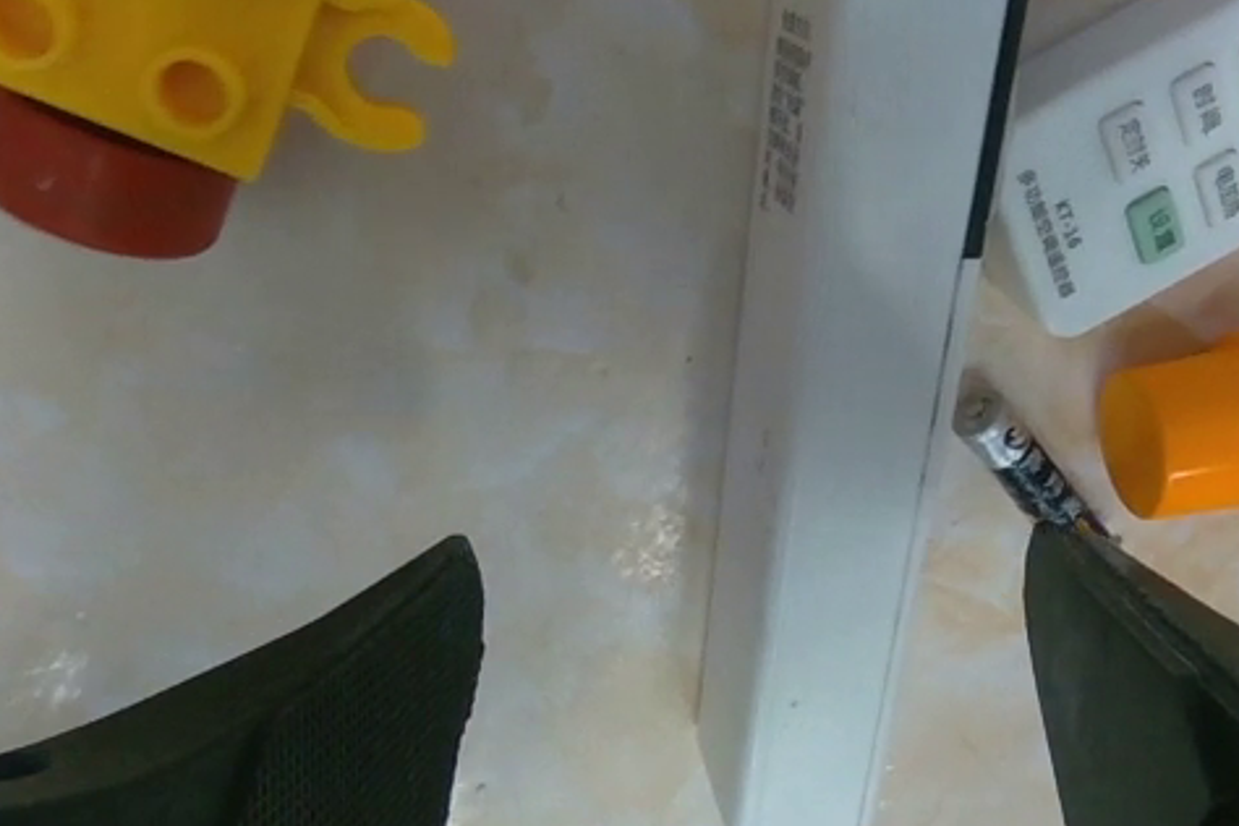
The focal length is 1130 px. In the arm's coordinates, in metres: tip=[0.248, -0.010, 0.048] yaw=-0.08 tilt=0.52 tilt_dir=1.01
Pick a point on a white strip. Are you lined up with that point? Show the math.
White strip: at (858, 307)
Spot straight below the gripper: (738, 496)
Error right in the image ~ 0.014 m
Error up in the image ~ 0.031 m
Image right, in the arm's axes = (cos(yaw), sin(yaw)) = (cos(-0.08), sin(-0.08)) = (0.997, -0.080)
Image up, in the arm's axes = (-sin(yaw), cos(yaw)) = (0.080, 0.997)
Move = error right * image right + error up * image up = 0.014 * (0.997, -0.080) + 0.031 * (0.080, 0.997) = (0.016, 0.030) m
New position = tip + move = (0.248, -0.010) + (0.016, 0.030) = (0.264, 0.020) m
Distance to move = sqrt(0.016**2 + 0.030**2) = 0.034 m
Lined up (within 0.02 m)? 0.034 >= 0.02, so no
